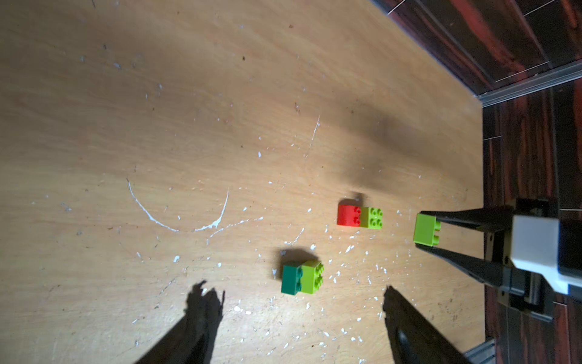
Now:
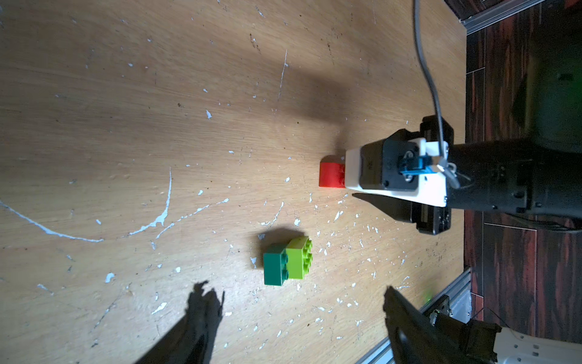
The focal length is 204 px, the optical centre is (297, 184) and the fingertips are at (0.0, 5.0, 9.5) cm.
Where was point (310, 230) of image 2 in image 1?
[323, 257]
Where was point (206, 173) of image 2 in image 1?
[251, 195]
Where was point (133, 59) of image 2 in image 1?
[220, 116]
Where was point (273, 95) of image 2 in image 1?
[306, 145]
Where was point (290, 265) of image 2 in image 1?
[304, 280]
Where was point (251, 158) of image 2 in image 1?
[284, 189]
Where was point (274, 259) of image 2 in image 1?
[291, 271]
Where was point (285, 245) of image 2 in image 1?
[301, 263]
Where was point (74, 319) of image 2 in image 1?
[149, 283]
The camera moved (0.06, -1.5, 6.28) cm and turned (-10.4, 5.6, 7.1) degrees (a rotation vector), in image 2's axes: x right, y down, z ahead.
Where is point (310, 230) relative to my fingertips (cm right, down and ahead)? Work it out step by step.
In image 1: (323, 257)
Lens distortion: small, but non-square pixels can throw off triangulation
Depth ≈ 27.9 cm
Right of the camera ≈ 1.8 cm
Down from the camera ≈ 5.9 cm
From the fingertips = (right, down, depth) - fingertips = (1.8, 5.9, 27.9) - (0.0, 5.0, 9.5) = (1.8, 0.9, 18.4) cm
If I closed now, would that point be between the fingertips? no
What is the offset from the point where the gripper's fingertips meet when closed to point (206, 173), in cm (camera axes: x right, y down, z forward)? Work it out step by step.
In image 1: (251, 195)
Lens distortion: small
Corrected for the turn = (251, 195) rotated by (10.4, -5.6, -7.1) degrees = (229, 165)
Disparity in x = 229 - 206 = 23 px
Pixels from centre = 229 - 297 = -68 px
Depth = (focal length · move right - pixels from centre · move ahead) / disparity = (204 · 0.06 - (-68) · 6.28) / 23 = (12.24 - (-427.04)) / 23 = 439.28 / 23 = 19.1 cm
Right of the camera = (x - centre x) · depth / focal length = (206 - 297) · 19.1 / 204 = -8.5 cm
Down from the camera = (y - centre y) · depth / focal length = (173 - 184) · 19.1 / 204 = -1.0 cm
From the fingertips = (right, down, depth) - fingertips = (-8.5, -1.0, 19.1) - (0.0, 5.0, 9.5) = (-8.5, -6.0, 9.6) cm
If I closed now, would that point be between the fingertips? no
